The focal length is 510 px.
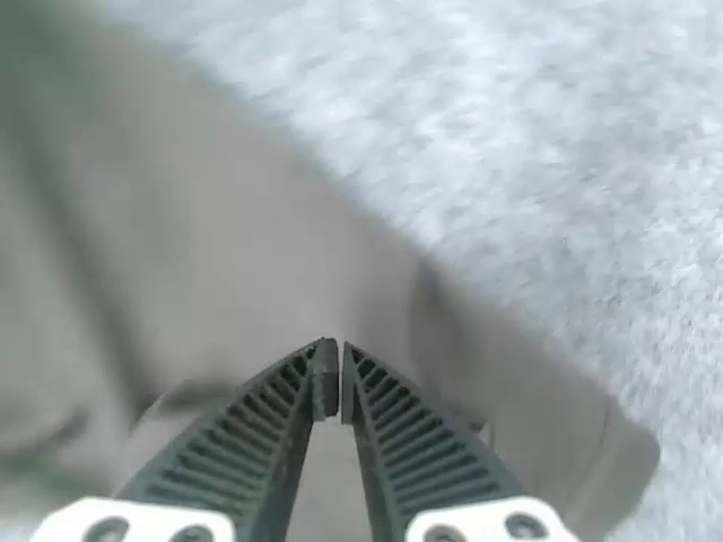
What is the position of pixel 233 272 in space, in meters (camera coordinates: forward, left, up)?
(0.167, 0.046, 0.000)

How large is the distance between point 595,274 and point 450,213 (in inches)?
2.41

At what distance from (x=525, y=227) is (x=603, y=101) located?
54 millimetres

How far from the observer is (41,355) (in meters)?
0.142

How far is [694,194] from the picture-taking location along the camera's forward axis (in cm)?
19.5

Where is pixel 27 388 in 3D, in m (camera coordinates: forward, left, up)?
(0.142, 0.096, -0.033)

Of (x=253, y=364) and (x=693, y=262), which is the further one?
(x=693, y=262)

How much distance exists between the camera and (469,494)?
0.076 metres

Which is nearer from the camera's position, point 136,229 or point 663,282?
point 136,229

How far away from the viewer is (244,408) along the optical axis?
0.093 metres

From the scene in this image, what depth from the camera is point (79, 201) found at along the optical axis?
15.5cm

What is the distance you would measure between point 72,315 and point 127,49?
3.28 inches

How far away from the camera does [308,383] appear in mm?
107

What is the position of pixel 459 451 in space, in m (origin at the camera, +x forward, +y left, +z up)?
(0.085, -0.015, -0.030)

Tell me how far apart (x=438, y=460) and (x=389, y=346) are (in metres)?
0.097

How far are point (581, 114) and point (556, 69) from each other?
0.73 inches

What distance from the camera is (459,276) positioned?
0.183m

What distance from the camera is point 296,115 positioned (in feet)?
0.555

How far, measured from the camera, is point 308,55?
16.8cm

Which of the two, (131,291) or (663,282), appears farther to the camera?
(663,282)

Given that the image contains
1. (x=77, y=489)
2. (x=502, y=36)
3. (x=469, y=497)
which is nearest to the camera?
(x=469, y=497)

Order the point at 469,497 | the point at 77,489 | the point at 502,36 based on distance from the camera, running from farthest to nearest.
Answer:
1. the point at 502,36
2. the point at 77,489
3. the point at 469,497

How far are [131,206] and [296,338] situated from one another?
67 millimetres
